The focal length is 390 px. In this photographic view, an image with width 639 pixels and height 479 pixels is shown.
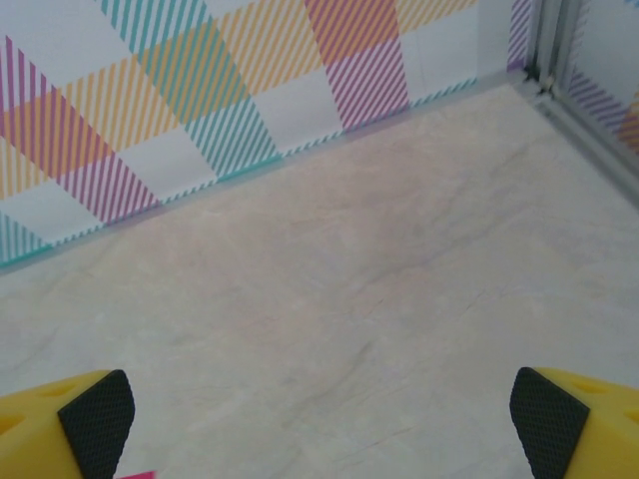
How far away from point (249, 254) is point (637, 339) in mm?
327

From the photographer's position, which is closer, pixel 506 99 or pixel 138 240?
pixel 506 99

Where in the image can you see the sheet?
(137, 475)

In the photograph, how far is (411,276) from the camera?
341 millimetres

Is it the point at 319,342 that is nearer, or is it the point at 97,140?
the point at 319,342

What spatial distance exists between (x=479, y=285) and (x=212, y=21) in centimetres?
34.2

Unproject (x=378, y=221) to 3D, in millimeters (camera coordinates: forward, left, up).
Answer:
(386, -63, 20)

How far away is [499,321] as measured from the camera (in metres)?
0.298

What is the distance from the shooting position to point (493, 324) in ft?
0.976

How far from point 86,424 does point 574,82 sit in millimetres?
533

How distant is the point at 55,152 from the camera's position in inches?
17.30

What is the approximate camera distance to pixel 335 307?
1.131 ft

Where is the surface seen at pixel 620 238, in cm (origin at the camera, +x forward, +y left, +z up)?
(30.7, -24.2, 0.2)

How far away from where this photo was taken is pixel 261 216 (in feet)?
1.435

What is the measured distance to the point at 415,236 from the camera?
0.364 meters

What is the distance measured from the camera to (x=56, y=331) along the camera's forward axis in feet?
1.406

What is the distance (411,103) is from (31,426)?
1.590 feet

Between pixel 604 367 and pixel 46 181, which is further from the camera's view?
pixel 46 181
